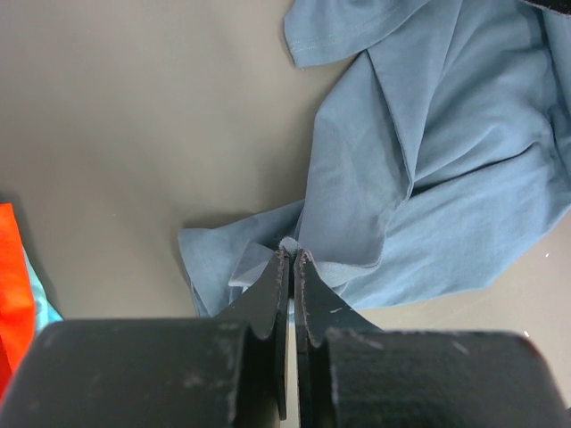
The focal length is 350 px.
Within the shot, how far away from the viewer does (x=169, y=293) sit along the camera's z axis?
0.323 m

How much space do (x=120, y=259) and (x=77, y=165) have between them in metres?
0.088

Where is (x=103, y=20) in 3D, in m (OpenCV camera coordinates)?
(-0.147, -0.153, 0.272)

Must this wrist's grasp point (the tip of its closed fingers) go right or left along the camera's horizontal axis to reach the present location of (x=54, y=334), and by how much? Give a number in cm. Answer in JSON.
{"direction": "left", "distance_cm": 2.4}

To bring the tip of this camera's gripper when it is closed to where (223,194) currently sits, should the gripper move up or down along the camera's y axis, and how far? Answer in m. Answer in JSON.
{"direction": "up", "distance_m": 0.037}

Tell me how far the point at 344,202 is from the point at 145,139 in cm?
17.5

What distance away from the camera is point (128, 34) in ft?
0.903

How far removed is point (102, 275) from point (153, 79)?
178 mm

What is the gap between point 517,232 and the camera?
32.7 centimetres

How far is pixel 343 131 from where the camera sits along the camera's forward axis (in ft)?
0.986

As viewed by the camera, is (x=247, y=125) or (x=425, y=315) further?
(x=425, y=315)

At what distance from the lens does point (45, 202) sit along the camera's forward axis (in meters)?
0.295

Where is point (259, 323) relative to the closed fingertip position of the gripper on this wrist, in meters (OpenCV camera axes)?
(-0.008, 0.005, -0.073)

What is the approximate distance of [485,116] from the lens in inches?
11.58

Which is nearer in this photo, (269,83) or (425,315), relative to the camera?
(269,83)

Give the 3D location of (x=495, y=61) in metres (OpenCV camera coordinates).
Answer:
(0.182, -0.136, 0.305)

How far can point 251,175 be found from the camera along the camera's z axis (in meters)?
0.308

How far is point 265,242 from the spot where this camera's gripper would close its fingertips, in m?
0.165

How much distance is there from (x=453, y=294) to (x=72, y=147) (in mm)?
382

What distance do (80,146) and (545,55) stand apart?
0.409m

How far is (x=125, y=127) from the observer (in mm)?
289

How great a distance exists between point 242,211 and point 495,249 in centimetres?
24.3

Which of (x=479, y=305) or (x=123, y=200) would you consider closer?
(x=123, y=200)

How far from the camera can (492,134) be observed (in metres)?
0.298

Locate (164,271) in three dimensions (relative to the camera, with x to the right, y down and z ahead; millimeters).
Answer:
(-115, 52, 318)
